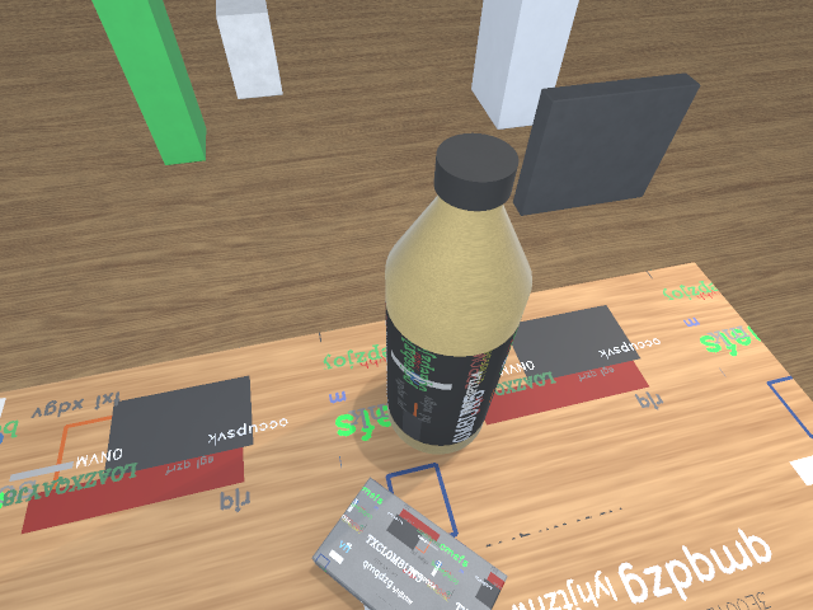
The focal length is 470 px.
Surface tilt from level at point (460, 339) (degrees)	90 deg
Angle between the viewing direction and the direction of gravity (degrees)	38 deg
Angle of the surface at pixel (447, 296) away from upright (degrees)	28 deg
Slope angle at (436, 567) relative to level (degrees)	0 deg
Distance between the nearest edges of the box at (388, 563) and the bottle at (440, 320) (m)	0.036 metres
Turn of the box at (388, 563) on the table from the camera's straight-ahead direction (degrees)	58 deg
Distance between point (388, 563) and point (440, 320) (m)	0.144 metres
